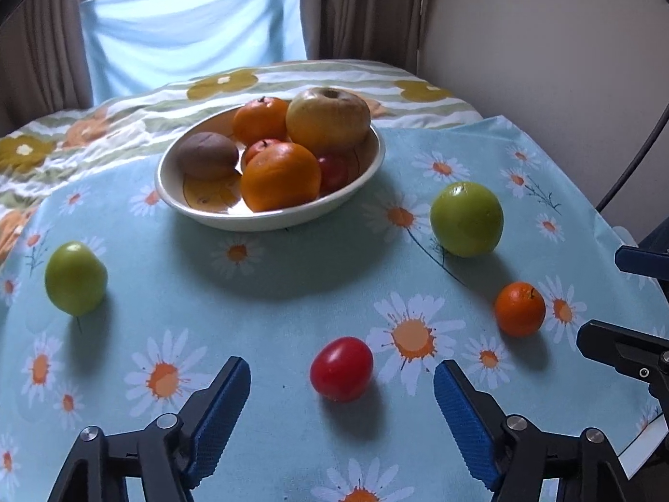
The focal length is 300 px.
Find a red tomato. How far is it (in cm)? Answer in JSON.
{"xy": [341, 371], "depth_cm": 13.5}
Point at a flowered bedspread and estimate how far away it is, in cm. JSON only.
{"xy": [121, 131], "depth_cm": 65.0}
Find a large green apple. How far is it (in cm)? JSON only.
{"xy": [467, 214], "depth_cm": 17.5}
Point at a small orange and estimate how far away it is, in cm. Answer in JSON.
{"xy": [520, 308], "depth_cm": 15.7}
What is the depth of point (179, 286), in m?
0.182
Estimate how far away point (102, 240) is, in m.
0.202
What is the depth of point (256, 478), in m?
0.122
